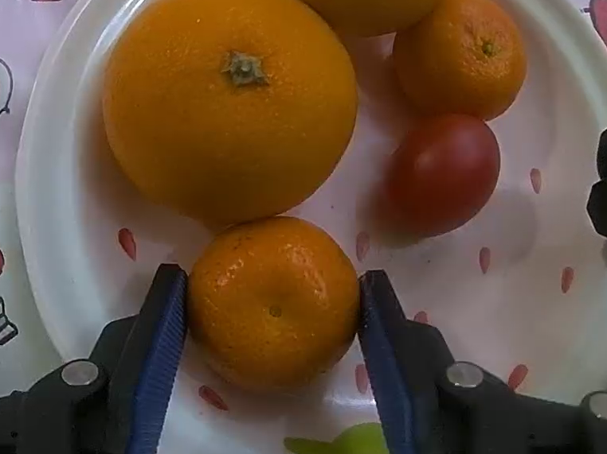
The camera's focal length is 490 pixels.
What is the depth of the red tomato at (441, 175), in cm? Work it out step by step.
True size: about 3.8 cm
Endpoints: (407, 230), (477, 119)
Apparent size = sqrt((477 - 407)^2 + (230 - 119)^2) = 131 px
Distance from the camera = focal length * true size / apparent size = 490 * 3.8 / 131 = 14.2 cm
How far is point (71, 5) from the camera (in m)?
0.14
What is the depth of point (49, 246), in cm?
11.2
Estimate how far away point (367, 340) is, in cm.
10.5
